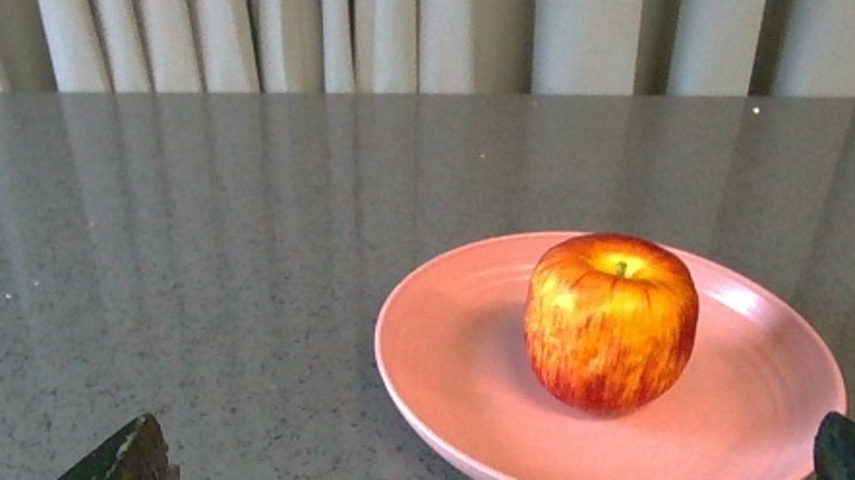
Q1. teleop here, will the apple fit between the pads at 12 cm open? Return a boolean.
A1. true

Q2. What's the straight distance from the plate at <720, 444> over to the apple at <612, 310>? Measure in centimetres. Just the number.
A2. 7.7

Q3. What's the range from the camera to the plate? Measure in centimetres. Just the number.
A3. 31.0

